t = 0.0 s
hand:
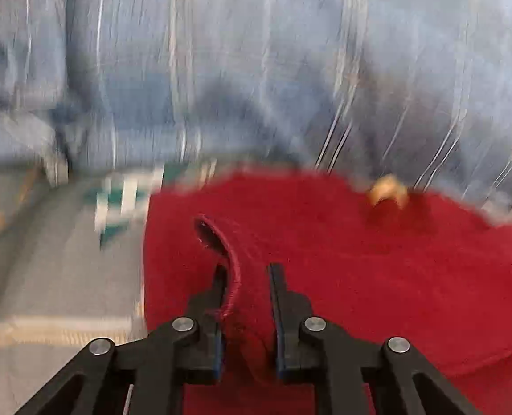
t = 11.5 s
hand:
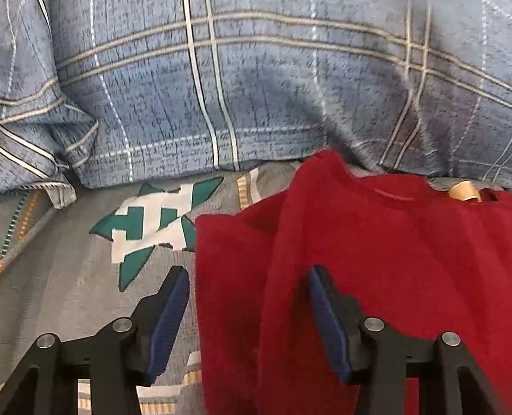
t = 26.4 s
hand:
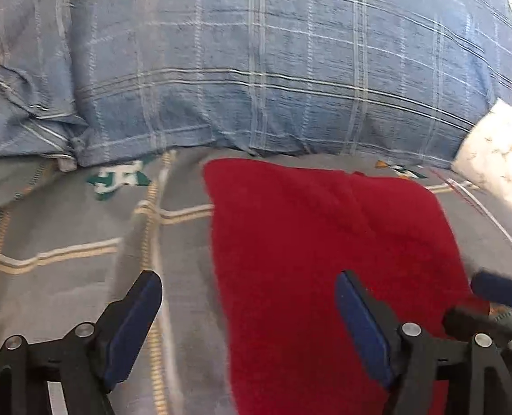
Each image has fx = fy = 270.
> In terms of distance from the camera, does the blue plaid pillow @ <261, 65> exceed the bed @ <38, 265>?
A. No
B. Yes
B
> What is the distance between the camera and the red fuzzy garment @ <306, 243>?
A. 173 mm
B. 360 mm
A
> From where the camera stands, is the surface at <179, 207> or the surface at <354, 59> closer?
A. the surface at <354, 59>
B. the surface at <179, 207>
B
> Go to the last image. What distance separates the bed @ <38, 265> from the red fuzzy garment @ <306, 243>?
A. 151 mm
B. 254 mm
B
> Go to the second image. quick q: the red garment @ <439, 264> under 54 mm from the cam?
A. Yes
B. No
B
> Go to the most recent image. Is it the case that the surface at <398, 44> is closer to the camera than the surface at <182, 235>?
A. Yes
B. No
B
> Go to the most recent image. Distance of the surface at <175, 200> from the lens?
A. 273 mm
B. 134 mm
A
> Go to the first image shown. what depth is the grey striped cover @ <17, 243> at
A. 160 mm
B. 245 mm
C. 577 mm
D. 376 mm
A
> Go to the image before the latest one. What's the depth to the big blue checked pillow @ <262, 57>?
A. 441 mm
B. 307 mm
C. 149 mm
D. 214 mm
C
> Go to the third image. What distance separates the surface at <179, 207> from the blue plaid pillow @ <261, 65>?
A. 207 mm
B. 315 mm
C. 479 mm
A
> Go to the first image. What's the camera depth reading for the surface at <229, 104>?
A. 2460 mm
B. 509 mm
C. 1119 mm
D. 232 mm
D
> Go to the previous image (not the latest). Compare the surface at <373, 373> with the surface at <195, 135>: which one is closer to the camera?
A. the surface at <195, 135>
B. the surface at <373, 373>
B
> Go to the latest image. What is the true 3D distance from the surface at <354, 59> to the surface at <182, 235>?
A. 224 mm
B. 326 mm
B
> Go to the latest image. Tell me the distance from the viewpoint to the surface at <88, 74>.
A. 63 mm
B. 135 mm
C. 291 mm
C
